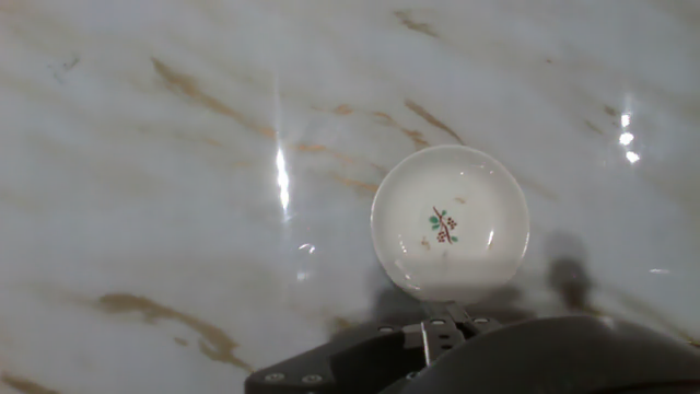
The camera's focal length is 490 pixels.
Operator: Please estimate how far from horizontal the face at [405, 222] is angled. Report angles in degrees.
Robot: 10°
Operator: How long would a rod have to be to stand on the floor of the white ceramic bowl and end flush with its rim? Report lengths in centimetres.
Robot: 1.1 centimetres
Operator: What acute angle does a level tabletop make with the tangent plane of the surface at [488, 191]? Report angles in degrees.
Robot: 23°
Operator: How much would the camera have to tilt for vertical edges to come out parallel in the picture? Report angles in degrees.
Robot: 85°
